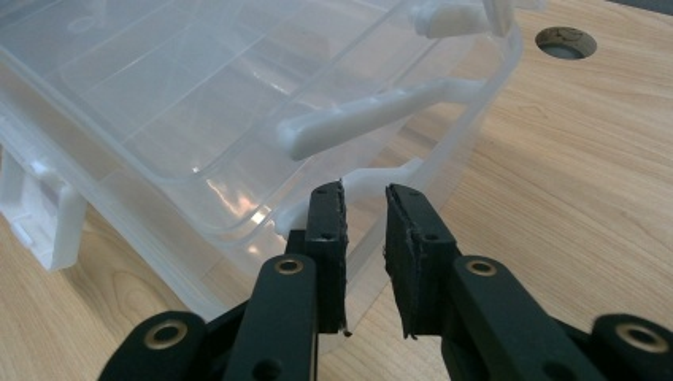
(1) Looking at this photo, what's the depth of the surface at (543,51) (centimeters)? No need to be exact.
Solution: 31 cm
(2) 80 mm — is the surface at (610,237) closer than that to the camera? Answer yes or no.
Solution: no
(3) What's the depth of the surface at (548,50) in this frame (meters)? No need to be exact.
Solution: 0.31 m
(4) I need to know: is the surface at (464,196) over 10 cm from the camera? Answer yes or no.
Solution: yes
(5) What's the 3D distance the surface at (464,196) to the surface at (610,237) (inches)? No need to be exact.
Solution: 3 in
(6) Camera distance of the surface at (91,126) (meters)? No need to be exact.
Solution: 0.29 m
